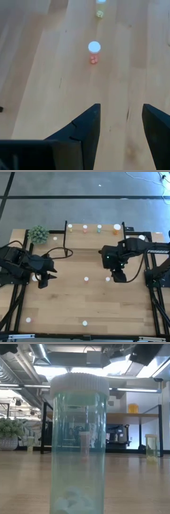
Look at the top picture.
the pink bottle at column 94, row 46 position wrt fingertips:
left: 4 cm, up: 2 cm, forward: 25 cm
